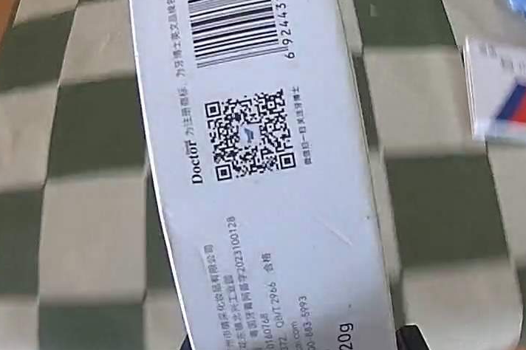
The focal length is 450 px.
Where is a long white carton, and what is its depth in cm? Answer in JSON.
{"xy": [264, 187], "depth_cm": 9.3}
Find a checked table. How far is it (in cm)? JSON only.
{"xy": [448, 246], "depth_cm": 27.8}
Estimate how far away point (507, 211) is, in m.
0.286
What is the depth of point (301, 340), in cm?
9.7
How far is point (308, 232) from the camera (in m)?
0.094
